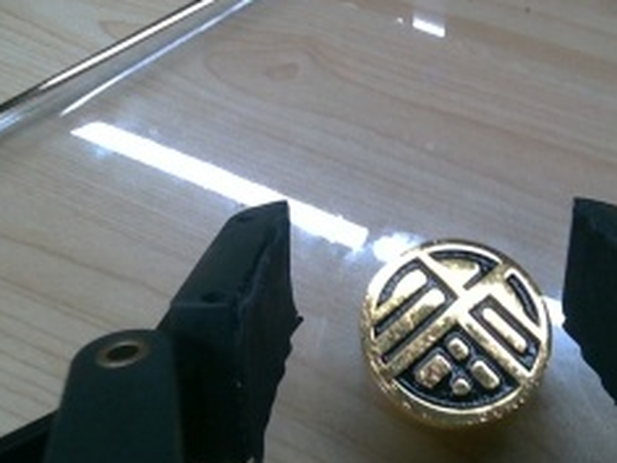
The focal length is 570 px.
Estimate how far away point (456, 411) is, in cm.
9.5
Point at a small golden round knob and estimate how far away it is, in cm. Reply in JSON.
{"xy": [456, 325], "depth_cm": 10.1}
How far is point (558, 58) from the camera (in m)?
0.17
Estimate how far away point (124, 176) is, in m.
0.15
